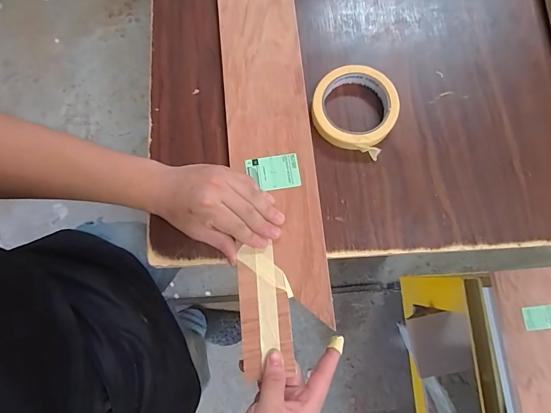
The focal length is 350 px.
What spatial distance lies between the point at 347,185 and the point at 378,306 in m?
0.98

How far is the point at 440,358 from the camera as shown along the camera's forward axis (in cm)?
89.0

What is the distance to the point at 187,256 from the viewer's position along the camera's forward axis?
1.308ft

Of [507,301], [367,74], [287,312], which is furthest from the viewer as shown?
[507,301]

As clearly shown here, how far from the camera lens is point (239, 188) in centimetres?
35.9

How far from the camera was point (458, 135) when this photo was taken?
1.384 feet

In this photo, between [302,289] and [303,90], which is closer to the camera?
[302,289]

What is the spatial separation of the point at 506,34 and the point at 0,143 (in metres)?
0.60

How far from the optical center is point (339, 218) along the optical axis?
1.331 feet

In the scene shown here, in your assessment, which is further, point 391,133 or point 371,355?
point 371,355

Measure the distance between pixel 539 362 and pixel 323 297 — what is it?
1.689 ft

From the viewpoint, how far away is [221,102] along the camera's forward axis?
0.43 metres

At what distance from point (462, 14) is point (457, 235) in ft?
1.00

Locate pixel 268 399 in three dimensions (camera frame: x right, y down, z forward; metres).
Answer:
(-0.007, 0.180, 0.323)

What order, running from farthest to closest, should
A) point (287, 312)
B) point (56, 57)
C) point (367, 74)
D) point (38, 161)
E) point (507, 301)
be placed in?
point (56, 57), point (507, 301), point (367, 74), point (287, 312), point (38, 161)

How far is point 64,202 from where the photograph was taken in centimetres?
54.3

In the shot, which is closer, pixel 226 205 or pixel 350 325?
pixel 226 205

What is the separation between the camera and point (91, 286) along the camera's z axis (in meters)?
0.38

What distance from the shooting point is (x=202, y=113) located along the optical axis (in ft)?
1.43

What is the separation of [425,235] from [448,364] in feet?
2.16

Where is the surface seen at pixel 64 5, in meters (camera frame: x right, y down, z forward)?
(-0.970, -0.923, 1.597)

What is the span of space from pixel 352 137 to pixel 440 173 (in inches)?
4.47

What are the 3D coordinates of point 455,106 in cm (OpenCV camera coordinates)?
(22.4, -12.4, 43.2)
